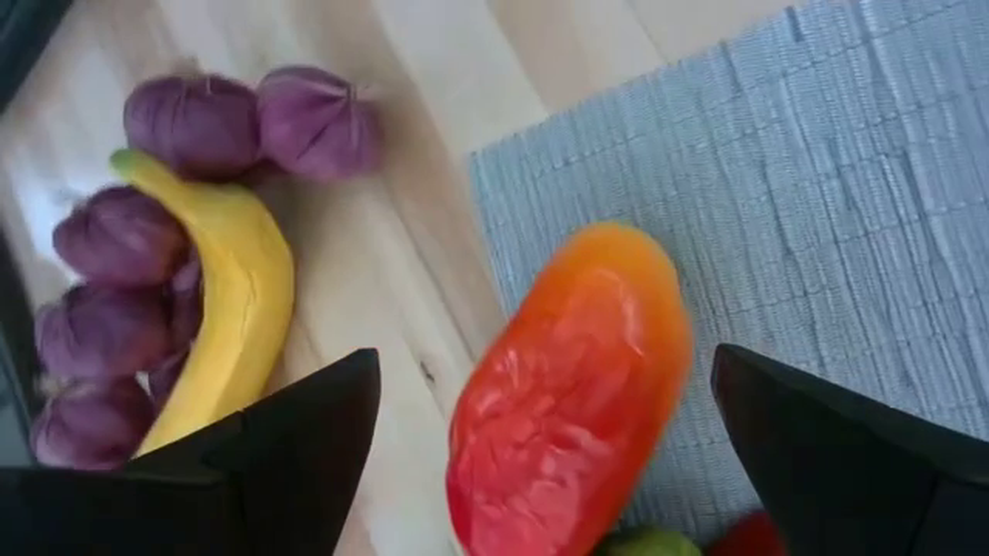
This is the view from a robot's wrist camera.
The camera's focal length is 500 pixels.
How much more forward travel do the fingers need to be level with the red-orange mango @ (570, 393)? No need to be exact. ~3 centimetres
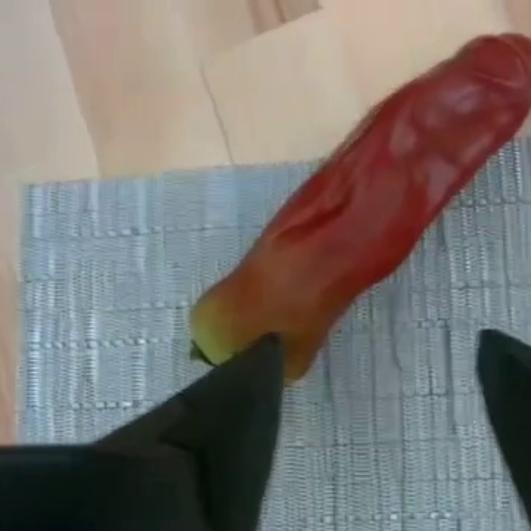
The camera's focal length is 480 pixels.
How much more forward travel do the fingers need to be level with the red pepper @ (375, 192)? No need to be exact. ~2 centimetres
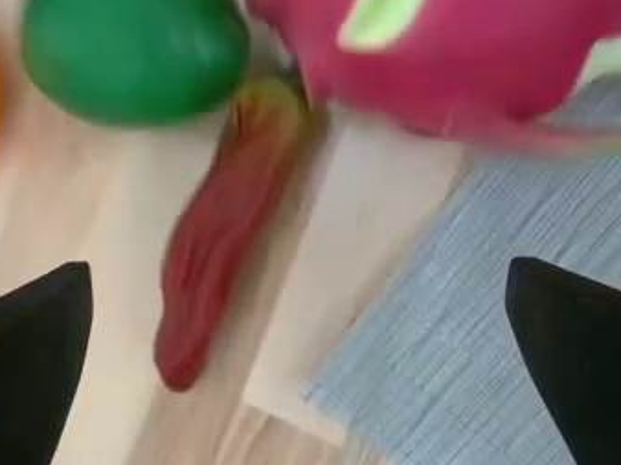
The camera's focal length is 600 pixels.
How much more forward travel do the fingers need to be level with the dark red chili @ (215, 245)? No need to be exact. ~10 centimetres
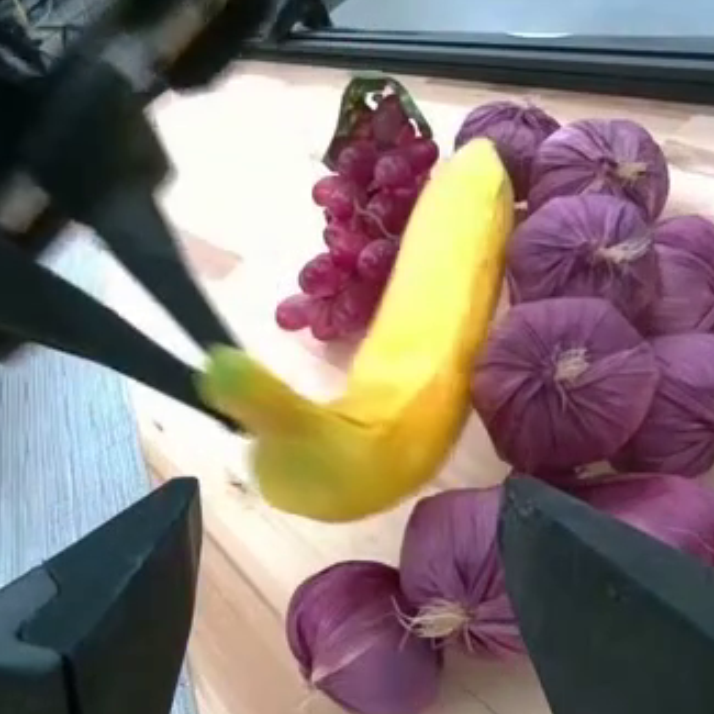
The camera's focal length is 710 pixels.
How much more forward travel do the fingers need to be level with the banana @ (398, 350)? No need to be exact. ~10 centimetres
